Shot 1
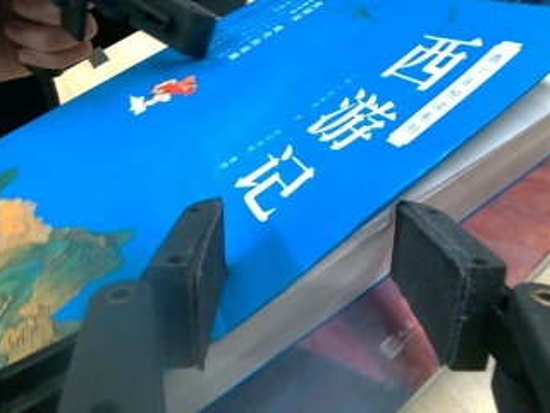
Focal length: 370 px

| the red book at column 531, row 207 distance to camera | 129 mm. |
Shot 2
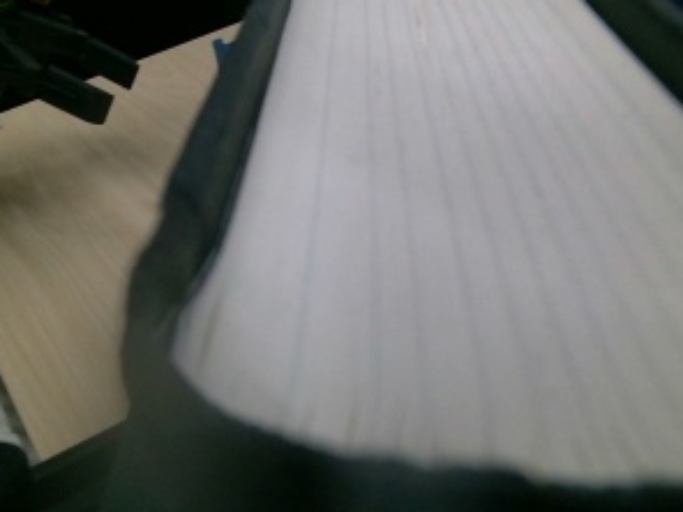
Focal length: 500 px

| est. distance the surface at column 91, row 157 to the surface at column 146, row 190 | 82 mm. |
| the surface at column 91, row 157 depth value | 432 mm. |
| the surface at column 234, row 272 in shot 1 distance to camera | 100 mm. |
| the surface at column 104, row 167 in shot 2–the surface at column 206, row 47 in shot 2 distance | 235 mm. |
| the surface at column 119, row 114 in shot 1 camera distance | 182 mm. |
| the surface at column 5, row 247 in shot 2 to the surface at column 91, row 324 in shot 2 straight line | 117 mm. |
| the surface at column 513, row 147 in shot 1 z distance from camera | 123 mm. |
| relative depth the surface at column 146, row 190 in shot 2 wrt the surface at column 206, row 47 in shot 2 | -188 mm. |
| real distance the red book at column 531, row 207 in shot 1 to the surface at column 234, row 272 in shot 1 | 106 mm. |
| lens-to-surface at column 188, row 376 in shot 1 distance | 86 mm. |
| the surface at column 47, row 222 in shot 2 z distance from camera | 372 mm. |
